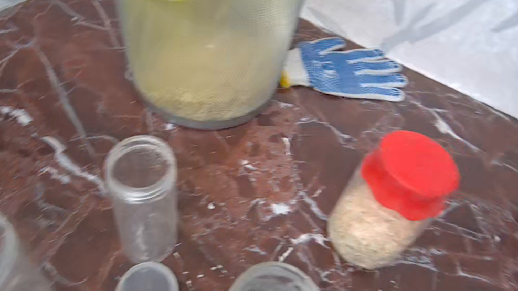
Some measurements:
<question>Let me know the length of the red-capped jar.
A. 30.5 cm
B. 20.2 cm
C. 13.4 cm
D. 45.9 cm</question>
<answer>C.</answer>
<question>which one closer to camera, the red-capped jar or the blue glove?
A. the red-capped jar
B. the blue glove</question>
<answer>A.</answer>
